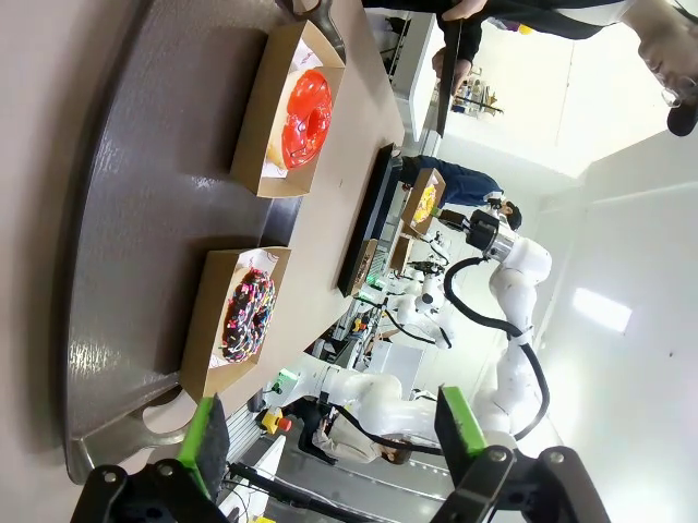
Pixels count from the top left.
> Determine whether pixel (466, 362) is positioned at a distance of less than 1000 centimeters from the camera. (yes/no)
Yes
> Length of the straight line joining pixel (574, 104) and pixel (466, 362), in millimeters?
3508 millimeters
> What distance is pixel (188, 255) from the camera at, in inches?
11.7 inches
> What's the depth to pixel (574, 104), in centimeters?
411.9 centimeters
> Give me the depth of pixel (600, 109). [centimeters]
384.7 centimeters
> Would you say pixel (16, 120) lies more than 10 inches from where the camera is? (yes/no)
No
